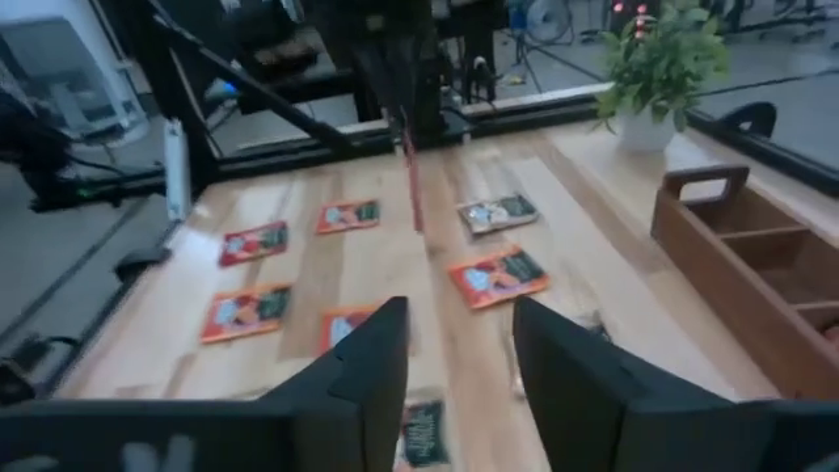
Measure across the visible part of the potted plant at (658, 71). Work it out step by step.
Real size ≈ 12.6 cm
Edge pixels: (620, 34), (692, 105)
Size in pixels = sqrt((692 - 620)^2 + (105 - 34)^2) = 101 px
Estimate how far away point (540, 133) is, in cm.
66.1
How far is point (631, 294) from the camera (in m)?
0.35
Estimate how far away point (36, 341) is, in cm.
35.3
